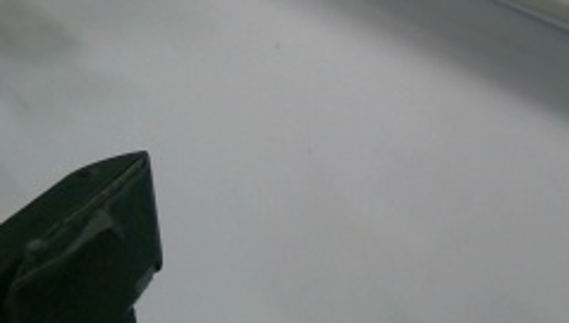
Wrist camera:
From this vantage point, how far off is the spot at (417, 264)? Answer in inches. 7.2 inches.
From this vantage point, how far off is the spot at (326, 233)? Answer in inches. 7.9 inches.
From this vantage point, how far off is the spot at (309, 154)? Answer in inches. 8.9 inches.
From this vantage point, how far off is the spot at (335, 293)? Answer in inches. 7.3 inches.
From this vantage point, how far off is the spot at (484, 104)? Answer in inches. 8.6 inches.
From this vantage point, how far off is the spot at (218, 80)? Answer in inches. 10.6 inches.
In this image, is the spot at (546, 261) over 3.4 inches away from the camera? Reply YES or NO. YES.
Using depth, how far is the spot at (218, 80) from the spot at (326, 233)? Answer in inches. Somewhere around 4.3 inches.
